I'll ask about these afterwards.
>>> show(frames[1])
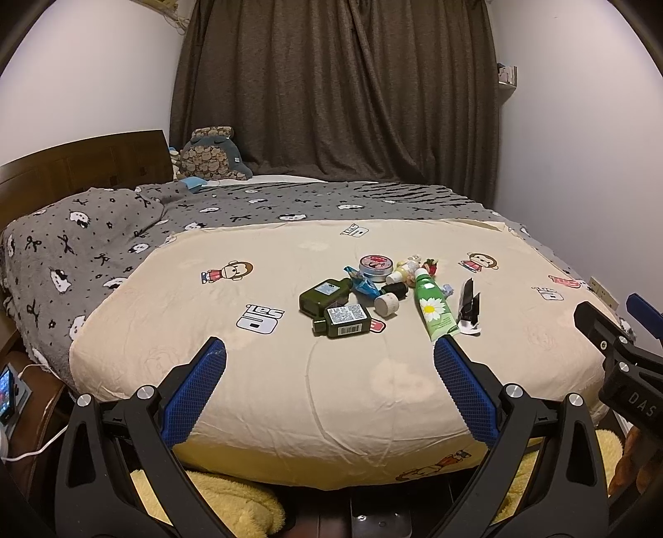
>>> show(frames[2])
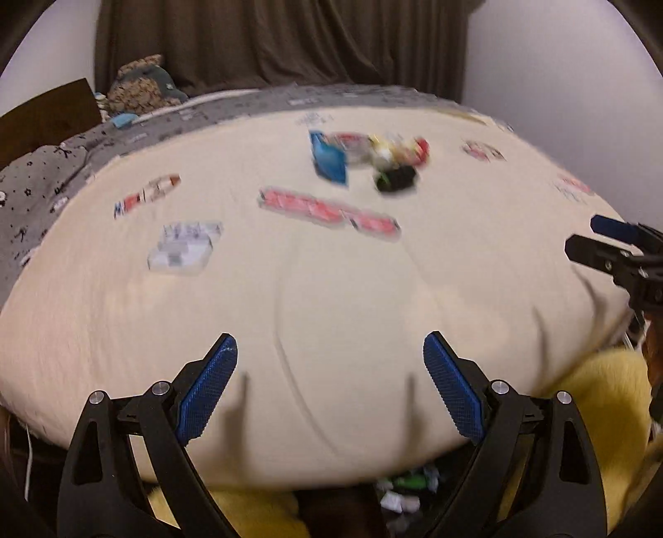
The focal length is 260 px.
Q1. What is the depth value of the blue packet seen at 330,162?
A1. approximately 0.269 metres

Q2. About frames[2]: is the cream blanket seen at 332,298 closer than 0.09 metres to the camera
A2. no

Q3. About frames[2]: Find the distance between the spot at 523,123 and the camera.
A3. approximately 1.077 metres

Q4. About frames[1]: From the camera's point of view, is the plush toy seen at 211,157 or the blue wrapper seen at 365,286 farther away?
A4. the plush toy

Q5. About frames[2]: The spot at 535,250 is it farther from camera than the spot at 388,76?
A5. no

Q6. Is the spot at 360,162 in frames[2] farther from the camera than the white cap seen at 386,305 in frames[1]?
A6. no

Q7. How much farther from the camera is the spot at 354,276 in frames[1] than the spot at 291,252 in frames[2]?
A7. 0.252 metres

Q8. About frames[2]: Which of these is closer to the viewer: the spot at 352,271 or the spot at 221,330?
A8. the spot at 221,330

